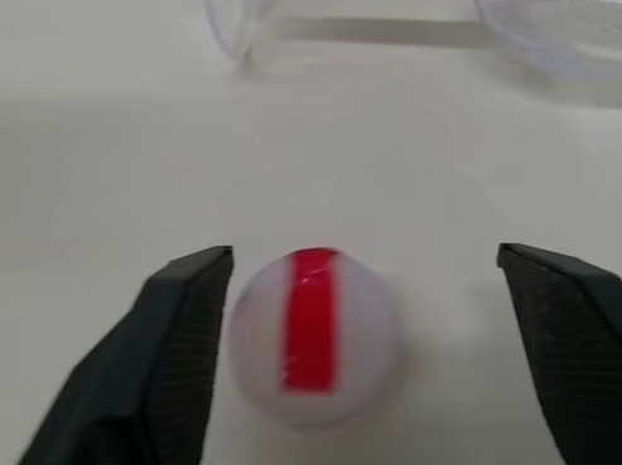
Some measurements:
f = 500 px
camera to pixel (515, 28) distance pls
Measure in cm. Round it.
The range from the camera to pixel (515, 28) is 16 centimetres.
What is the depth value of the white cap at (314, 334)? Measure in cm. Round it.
Looking through the camera, the white cap at (314, 334) is about 9 centimetres away.
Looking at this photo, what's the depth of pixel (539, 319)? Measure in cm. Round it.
Along the camera's viewing axis, pixel (539, 319) is 9 centimetres out.
